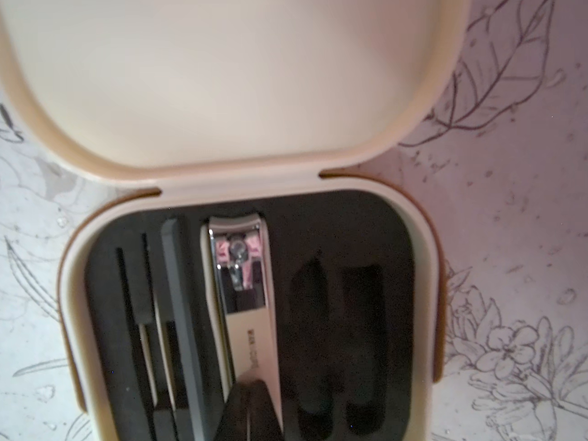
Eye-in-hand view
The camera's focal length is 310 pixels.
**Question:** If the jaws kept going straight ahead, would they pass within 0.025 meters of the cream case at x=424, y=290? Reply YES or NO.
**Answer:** NO

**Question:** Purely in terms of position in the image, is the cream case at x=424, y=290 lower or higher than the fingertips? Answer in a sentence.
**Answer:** The cream case at x=424, y=290 is higher in the image.

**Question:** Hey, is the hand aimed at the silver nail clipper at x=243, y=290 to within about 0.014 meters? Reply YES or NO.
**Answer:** NO

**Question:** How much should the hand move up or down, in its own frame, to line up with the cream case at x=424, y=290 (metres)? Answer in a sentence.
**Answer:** The up/down offset of the cream case at x=424, y=290 from the tool axis, in the end effector's frame, is 0.032 meters up.

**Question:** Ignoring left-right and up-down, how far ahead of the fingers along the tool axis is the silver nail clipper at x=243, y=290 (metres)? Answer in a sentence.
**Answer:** The forward offset of the silver nail clipper at x=243, y=290 from the gripper's fingertips along the approach axis is 0.007 meters.

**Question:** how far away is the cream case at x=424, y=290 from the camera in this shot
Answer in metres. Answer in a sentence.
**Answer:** From the lens, the cream case at x=424, y=290 is about 0.090 meters away.

